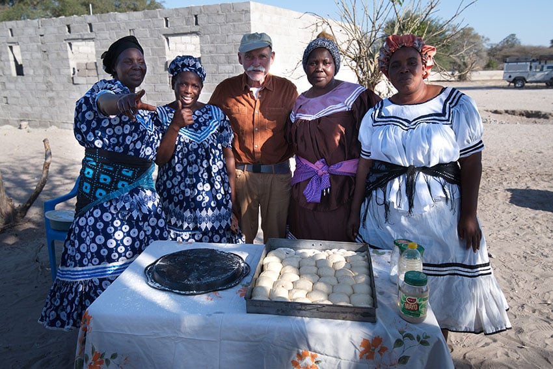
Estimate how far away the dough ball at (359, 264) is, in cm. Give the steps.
Opposite edges: (350, 264), (368, 264)
Physical size ≈ 8.0 cm
Apparent size = 368 − 350 = 18 px
Focal length ≈ 410 px
Depth = focal length × physical size / apparent size = 410 × 8.0 / 18 = 182.2 cm
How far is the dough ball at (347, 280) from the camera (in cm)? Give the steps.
Opposite edges: (337, 280), (355, 281)
Physical size ≈ 7.5 cm
Apparent size = √((355 − 337)² + (281 − 280)²) = 18 px
Depth = focal length × physical size / apparent size = 410 × 7.5 / 18 = 170.8 cm
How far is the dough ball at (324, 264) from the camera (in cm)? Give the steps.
Opposite edges: (315, 264), (332, 263)
Physical size ≈ 7.5 cm
Apparent size = √((332 − 315)² + (264 − 263)²) = 17 px
Depth = focal length × physical size / apparent size = 410 × 7.5 / 17 = 180.9 cm
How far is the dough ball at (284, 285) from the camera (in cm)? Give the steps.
Opposite edges: (274, 283), (293, 286)
Physical size ≈ 7.6 cm
Apparent size = √((293 − 274)² + (286 − 283)²) = 19 px
Depth = focal length × physical size / apparent size = 410 × 7.6 / 19 = 164.0 cm
